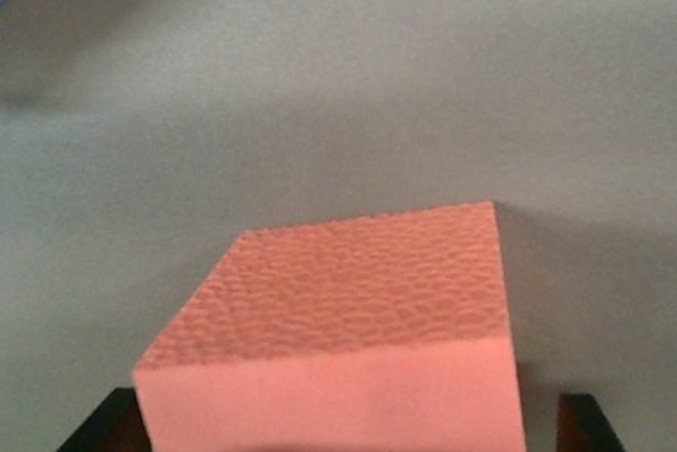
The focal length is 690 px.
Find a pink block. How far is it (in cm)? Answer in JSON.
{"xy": [331, 401], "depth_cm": 10.2}
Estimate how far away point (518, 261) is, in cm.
15.8
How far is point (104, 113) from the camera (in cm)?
15.9
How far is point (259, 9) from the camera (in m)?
0.15
